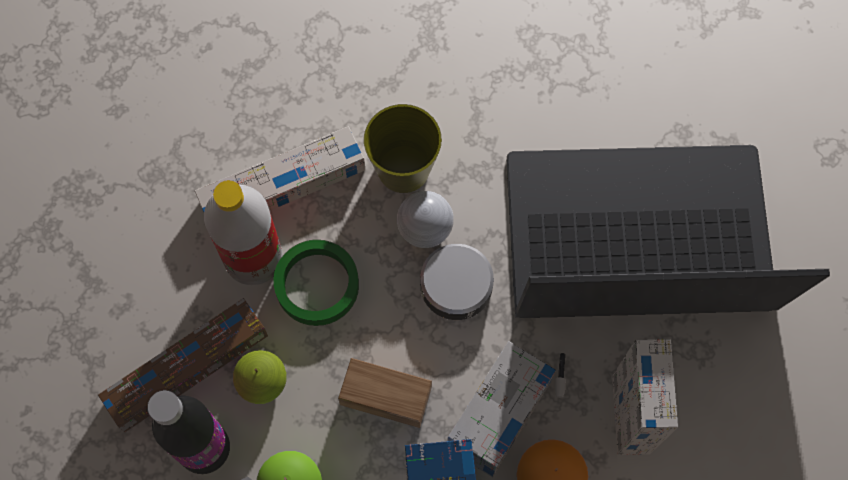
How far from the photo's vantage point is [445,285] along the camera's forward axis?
1432 millimetres

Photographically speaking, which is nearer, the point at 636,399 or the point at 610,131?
the point at 636,399

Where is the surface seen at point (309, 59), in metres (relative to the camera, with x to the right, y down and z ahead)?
(-0.144, -0.226, 1.565)

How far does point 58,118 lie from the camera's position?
1.538 meters

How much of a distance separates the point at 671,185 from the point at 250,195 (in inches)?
20.16

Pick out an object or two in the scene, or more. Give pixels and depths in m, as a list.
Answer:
- box (502, 406): 1.345 m

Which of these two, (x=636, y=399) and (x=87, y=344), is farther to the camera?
(x=87, y=344)

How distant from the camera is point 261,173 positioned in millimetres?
1474

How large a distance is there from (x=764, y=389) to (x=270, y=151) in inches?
25.54

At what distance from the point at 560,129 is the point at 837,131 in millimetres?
341

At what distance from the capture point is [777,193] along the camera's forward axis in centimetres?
150.8

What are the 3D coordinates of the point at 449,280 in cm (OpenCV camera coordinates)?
(2.9, 4.7, 143.4)

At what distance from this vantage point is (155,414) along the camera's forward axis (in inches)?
46.63

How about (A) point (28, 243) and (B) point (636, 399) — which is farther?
(A) point (28, 243)

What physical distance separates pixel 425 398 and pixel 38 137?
1.904ft

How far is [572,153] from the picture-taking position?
1511mm

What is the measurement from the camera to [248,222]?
4.323ft

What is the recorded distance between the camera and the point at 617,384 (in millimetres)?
1396
